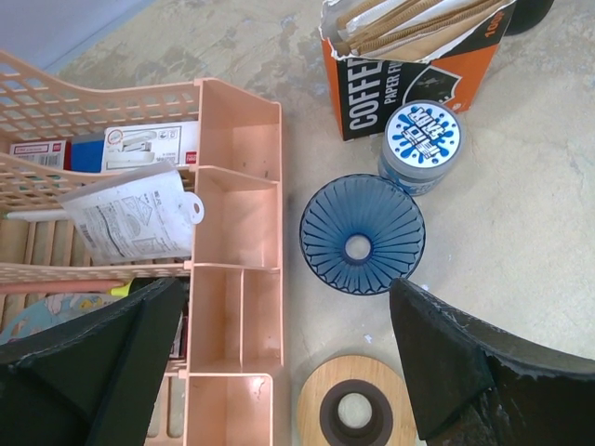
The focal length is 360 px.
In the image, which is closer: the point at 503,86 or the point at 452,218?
the point at 452,218

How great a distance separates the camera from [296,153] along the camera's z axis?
0.385 meters

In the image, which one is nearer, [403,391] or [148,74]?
[403,391]

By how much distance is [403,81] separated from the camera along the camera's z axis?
0.994 ft

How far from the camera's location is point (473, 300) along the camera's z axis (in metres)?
0.332

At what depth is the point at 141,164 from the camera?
0.357 metres

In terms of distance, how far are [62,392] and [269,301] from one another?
0.270 meters

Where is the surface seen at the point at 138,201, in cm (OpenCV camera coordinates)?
(-13.9, -2.1, 30.5)

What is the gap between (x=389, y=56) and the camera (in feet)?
0.888

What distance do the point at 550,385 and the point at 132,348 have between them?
10.1 cm

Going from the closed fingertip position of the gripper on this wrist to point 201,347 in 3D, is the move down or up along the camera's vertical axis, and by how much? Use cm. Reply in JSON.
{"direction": "down", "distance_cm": 7.1}

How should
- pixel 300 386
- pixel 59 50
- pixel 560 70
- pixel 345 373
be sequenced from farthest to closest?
pixel 59 50, pixel 560 70, pixel 300 386, pixel 345 373

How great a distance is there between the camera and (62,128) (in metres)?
0.386

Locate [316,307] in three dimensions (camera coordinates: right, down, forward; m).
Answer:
(0.014, 0.078, 0.348)

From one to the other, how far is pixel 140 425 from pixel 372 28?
0.290m

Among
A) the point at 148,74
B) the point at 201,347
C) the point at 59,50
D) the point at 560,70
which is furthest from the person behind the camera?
the point at 59,50

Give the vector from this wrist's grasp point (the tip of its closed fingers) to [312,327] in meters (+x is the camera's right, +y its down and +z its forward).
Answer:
(0.018, 0.072, 0.196)

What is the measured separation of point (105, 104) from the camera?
34.5 cm

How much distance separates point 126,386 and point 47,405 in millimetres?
32

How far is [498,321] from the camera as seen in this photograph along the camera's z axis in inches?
12.80

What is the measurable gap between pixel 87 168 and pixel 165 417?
0.263 meters

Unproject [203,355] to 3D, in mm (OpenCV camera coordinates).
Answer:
(-78, 102, 284)

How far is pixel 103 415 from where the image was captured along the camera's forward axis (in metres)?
0.090

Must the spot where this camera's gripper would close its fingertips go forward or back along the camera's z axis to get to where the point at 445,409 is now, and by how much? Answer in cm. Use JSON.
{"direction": "back", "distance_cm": 5.7}

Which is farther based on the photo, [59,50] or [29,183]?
[59,50]

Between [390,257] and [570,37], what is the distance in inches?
12.37

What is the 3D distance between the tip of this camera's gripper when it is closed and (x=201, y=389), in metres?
0.179
